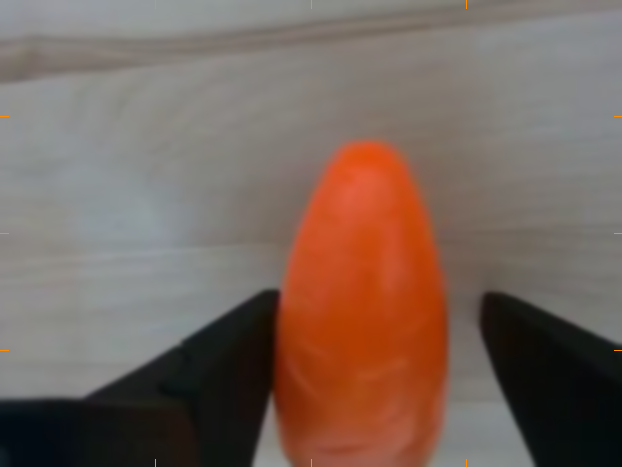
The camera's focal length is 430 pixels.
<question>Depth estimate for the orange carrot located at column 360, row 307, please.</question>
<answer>79 millimetres</answer>
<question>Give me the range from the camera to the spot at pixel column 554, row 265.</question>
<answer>93 millimetres</answer>
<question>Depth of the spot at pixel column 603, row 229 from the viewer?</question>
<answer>89 millimetres</answer>
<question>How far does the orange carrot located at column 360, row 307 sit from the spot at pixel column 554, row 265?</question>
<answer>48 millimetres</answer>
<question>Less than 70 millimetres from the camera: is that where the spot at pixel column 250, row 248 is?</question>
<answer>nope</answer>
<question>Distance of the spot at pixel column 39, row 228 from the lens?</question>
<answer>113 millimetres</answer>
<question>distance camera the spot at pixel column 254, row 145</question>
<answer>99 millimetres</answer>
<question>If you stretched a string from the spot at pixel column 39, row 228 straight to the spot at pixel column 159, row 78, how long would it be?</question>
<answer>50 millimetres</answer>
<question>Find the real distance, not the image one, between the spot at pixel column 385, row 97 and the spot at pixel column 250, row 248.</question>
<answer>47 millimetres</answer>
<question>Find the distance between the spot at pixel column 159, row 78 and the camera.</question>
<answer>99 millimetres</answer>
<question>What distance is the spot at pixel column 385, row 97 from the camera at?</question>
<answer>91 millimetres</answer>
